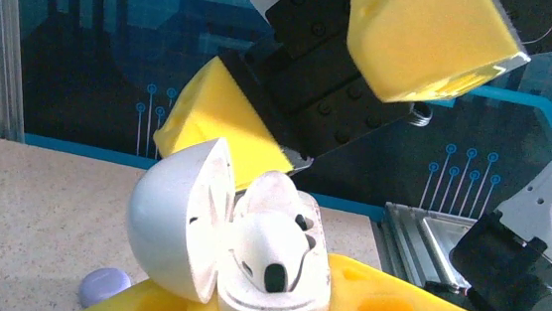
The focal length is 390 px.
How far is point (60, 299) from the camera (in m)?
0.389
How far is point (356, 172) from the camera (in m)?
0.697
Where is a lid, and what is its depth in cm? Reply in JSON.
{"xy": [181, 204], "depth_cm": 6.2}
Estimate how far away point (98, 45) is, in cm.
67.9
